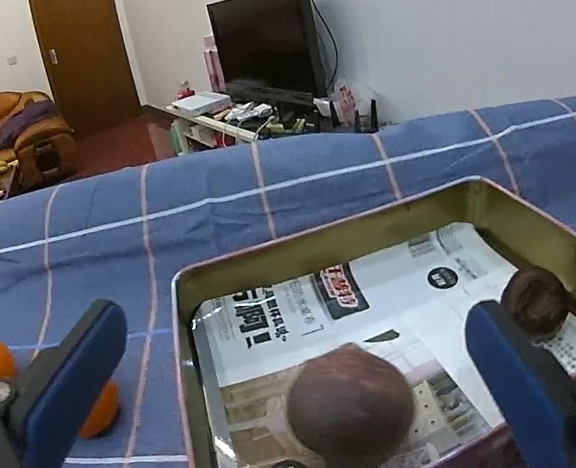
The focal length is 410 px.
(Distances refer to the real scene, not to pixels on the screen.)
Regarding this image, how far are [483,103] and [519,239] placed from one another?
3.467 feet

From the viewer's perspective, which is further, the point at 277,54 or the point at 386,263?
the point at 277,54

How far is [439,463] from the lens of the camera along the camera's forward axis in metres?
0.106

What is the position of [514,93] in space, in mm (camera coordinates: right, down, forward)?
(648, -383, 995)

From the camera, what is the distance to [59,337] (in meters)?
0.252

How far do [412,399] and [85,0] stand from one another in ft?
14.765

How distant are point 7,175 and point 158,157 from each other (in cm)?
131.8

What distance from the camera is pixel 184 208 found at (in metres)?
0.288

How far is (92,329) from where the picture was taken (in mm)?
92

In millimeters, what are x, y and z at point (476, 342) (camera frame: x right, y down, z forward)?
(52, 31, 104)

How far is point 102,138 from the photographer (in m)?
3.790

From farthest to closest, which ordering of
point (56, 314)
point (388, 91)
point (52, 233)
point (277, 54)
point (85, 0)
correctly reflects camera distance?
point (85, 0) → point (277, 54) → point (388, 91) → point (52, 233) → point (56, 314)

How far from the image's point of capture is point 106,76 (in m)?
3.777

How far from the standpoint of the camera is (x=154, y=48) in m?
3.253

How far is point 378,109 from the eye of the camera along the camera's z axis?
147.4cm

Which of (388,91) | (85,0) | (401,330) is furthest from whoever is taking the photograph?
(85,0)

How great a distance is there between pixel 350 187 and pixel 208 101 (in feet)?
6.399

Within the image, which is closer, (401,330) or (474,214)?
(401,330)

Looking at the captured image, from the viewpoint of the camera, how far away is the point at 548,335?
171 millimetres

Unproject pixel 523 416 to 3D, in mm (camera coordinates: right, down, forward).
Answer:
(51, 42, 74)

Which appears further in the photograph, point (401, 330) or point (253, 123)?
point (253, 123)

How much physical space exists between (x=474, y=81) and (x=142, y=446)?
4.066 ft

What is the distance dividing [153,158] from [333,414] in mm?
3083
